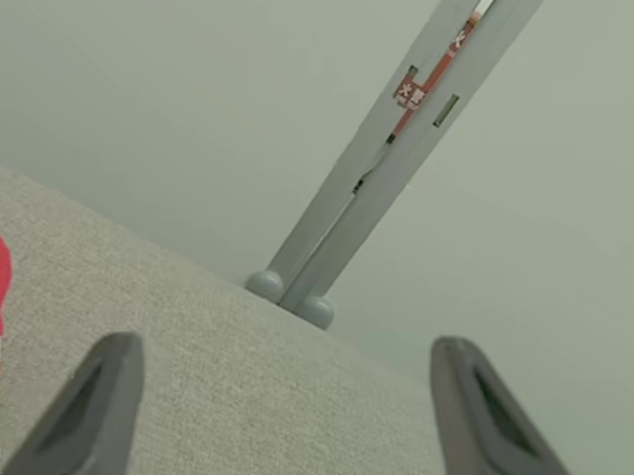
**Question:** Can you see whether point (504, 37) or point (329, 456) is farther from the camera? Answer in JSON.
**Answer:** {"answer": "point (504, 37)"}

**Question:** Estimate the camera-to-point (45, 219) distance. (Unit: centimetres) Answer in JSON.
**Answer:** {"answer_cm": 39.7}

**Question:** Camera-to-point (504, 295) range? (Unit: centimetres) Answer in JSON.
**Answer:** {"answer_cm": 81.9}

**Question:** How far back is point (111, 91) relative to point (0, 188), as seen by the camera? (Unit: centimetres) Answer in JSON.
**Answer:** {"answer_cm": 29.6}

